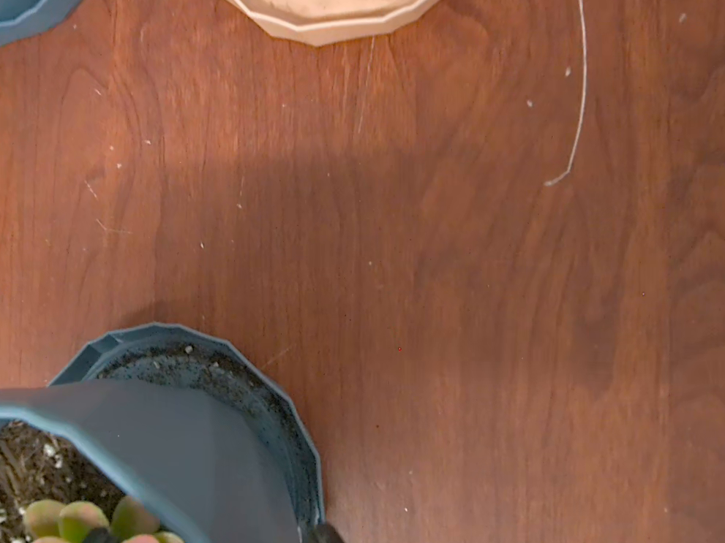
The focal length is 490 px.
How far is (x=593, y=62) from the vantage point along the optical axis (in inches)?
8.68

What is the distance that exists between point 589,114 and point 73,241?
0.220 m

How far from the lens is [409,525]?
0.210 m

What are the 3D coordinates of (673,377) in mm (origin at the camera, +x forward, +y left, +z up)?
(216, -104, -36)

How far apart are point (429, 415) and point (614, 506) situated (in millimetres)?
67

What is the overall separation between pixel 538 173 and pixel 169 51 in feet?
0.536

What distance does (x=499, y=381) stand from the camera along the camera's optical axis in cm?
21.5

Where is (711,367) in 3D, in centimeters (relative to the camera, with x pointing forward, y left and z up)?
(21.7, -11.5, -3.2)

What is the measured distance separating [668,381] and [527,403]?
1.80 inches

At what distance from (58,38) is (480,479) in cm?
26.4

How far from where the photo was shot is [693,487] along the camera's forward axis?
215mm

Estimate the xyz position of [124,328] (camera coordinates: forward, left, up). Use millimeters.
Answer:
(208, 109, -25)

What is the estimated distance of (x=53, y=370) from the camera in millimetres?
204

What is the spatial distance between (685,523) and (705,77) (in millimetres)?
148

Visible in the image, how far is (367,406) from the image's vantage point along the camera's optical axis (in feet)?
0.696

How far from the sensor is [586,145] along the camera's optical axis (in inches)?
8.65

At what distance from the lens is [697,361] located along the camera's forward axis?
217mm

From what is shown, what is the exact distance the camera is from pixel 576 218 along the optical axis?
0.218 metres
